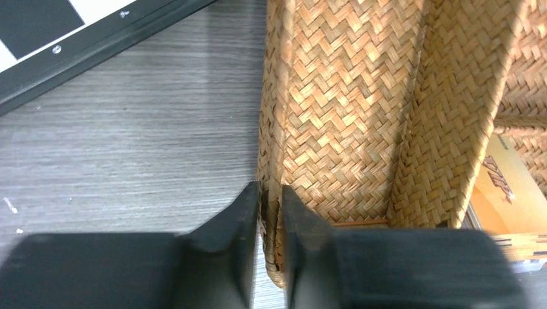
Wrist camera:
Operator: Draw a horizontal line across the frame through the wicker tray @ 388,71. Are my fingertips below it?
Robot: Yes.
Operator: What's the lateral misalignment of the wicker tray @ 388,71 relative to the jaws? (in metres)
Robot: Just about 0.077 metres right.
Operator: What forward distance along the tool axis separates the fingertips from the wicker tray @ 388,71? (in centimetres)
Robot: About 7.2 centimetres, forward only.
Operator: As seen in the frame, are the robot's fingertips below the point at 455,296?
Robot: No.
